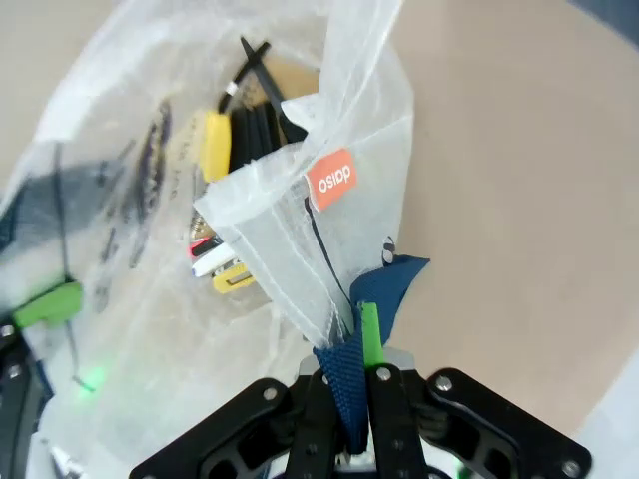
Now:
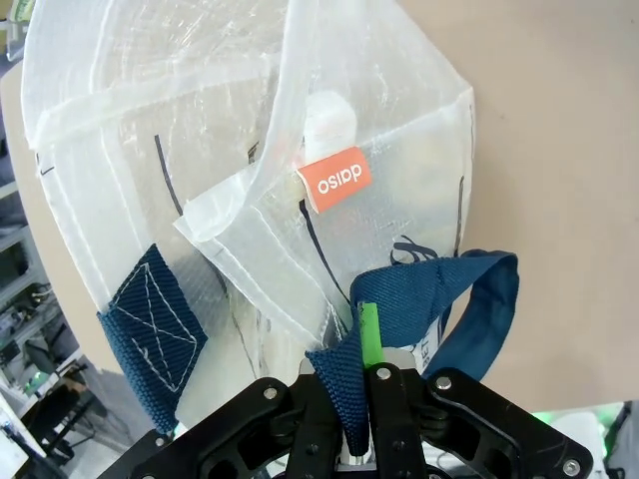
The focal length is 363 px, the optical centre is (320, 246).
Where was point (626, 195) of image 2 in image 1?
[527, 240]
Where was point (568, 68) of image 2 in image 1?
[506, 112]
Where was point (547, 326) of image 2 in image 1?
[421, 343]
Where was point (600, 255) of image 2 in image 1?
[487, 289]
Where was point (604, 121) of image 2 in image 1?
[525, 168]
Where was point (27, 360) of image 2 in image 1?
out of view
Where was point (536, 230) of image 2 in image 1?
[432, 247]
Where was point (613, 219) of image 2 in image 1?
[508, 258]
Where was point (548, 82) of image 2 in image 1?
[483, 118]
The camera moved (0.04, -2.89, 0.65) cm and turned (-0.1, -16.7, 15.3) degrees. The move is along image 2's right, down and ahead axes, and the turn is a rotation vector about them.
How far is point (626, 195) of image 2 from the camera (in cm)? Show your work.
In image 1: (527, 240)
Lens distortion: too large to triangulate
Depth by eye ≈ 28.2 cm
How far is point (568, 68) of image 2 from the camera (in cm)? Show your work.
In image 1: (506, 112)
Lens distortion: too large to triangulate
Depth by eye ≈ 25.3 cm
